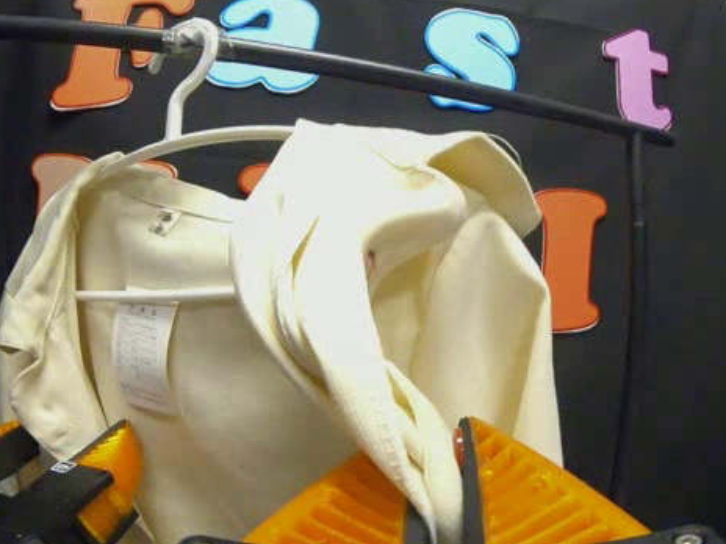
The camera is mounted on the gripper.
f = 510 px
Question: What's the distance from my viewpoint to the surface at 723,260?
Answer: Depth: 37.9 inches.

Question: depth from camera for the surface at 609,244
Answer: Maybe 36.7 inches.

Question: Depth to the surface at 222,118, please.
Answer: About 35.6 inches from the camera.

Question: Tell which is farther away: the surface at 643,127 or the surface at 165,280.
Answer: The more distant is the surface at 643,127.

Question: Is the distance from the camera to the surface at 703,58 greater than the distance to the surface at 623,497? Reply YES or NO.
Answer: YES

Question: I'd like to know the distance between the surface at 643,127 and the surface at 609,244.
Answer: They're about 21.6 inches apart.

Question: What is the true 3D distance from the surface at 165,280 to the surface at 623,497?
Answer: Straight line: 19.1 inches.

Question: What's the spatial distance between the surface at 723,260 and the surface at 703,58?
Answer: Straight line: 24.4 inches.

